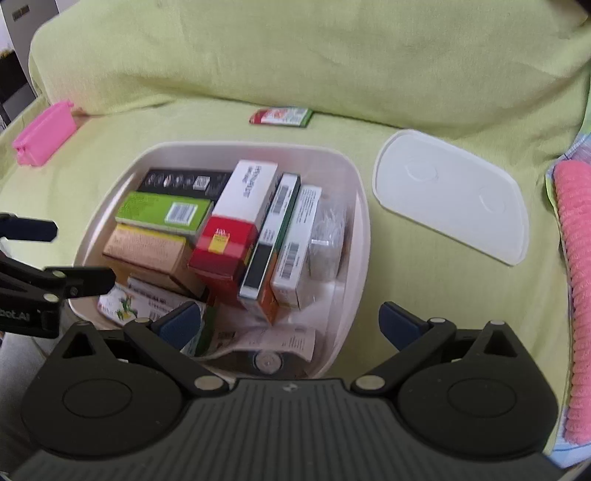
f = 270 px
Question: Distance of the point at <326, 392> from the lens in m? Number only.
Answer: 0.053

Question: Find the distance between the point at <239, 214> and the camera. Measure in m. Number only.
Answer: 0.250

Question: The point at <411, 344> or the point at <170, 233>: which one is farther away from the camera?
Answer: point at <170, 233>

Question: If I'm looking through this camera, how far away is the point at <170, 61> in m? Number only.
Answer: 0.532

